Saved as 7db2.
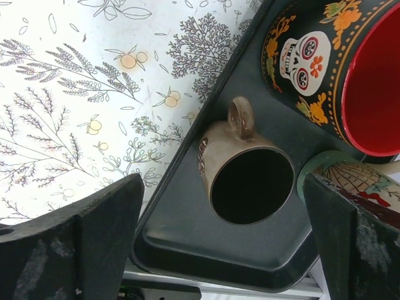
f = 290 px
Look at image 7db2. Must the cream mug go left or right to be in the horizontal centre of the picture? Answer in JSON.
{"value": "left"}

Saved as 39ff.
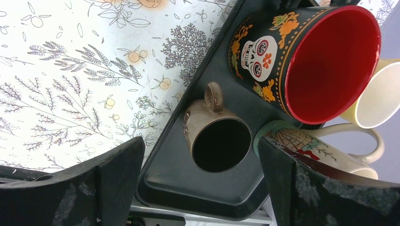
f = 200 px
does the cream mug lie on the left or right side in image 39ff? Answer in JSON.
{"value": "right"}

